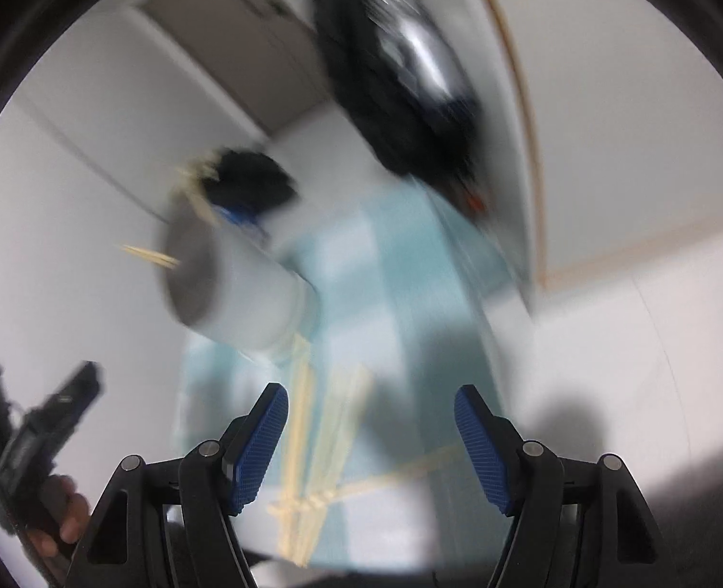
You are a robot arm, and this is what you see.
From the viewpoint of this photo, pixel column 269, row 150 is 213cm away.
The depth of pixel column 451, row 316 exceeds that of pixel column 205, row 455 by 17cm.
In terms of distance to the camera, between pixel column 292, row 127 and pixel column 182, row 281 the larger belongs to pixel column 292, row 127.
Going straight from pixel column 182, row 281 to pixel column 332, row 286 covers 17cm.
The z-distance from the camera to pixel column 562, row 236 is 36cm.
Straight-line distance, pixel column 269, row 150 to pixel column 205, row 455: 250cm.
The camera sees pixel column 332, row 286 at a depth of 33cm.
